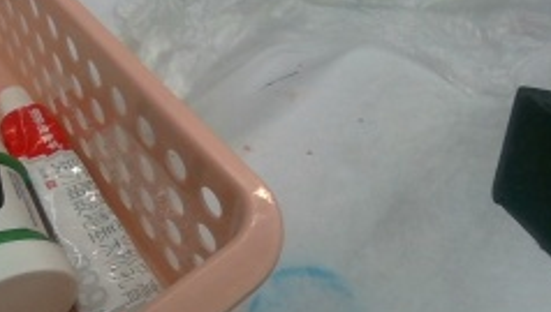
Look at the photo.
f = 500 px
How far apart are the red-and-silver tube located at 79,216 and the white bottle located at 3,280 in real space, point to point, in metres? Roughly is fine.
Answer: Around 0.05 m.
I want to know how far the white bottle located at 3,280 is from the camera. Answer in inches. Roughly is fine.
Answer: Around 5 in.
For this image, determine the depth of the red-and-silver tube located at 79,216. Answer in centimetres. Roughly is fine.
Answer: Around 18 cm.
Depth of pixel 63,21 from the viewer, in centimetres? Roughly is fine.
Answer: Around 15 cm.
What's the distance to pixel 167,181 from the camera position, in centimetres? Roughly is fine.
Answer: Around 14 cm.
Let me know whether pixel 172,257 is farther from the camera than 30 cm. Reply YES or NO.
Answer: NO.
